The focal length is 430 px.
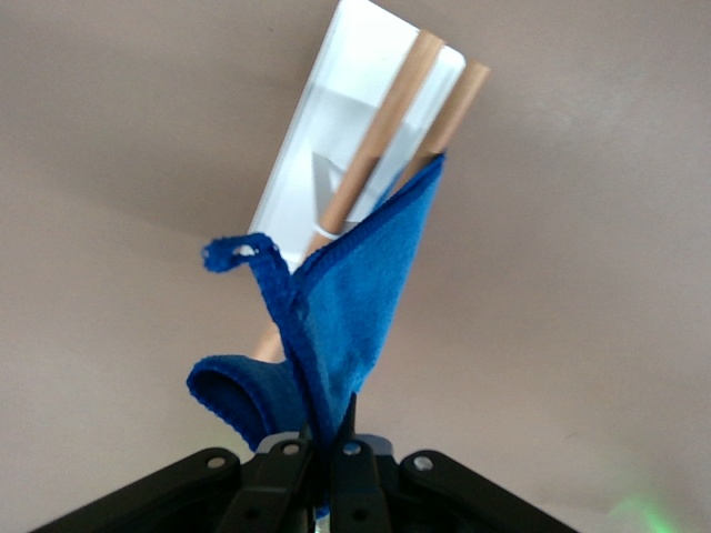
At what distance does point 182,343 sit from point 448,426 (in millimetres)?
370

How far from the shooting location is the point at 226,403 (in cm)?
15.0

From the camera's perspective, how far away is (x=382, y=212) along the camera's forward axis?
0.19 metres

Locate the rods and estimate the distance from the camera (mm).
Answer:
(383, 133), 238 mm

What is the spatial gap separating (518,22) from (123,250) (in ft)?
1.27

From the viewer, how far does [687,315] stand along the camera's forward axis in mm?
536

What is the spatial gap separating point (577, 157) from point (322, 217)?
27.0 cm

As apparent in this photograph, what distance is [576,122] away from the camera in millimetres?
380

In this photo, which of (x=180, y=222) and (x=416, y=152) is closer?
(x=416, y=152)

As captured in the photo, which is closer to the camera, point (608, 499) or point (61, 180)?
point (61, 180)

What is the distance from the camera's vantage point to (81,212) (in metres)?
0.37

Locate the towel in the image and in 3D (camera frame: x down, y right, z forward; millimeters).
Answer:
[346,322], at (19, -5, 163)

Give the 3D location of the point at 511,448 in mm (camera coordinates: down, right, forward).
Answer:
(267, 231, 647)

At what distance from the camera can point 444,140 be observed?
267 mm

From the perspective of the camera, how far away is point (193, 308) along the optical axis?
0.44 m

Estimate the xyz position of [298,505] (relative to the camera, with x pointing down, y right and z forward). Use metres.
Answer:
(0.053, -0.014, 0.097)

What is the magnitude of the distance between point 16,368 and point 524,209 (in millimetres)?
550

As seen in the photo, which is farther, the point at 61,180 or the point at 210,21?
the point at 61,180

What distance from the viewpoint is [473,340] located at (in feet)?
1.68
